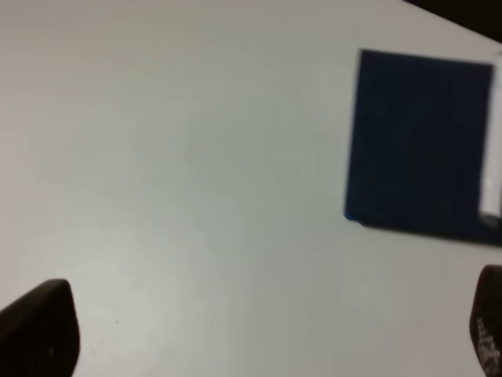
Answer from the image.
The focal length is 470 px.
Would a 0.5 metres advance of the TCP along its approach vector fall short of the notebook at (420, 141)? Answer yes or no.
no
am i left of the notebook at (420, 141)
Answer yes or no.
yes
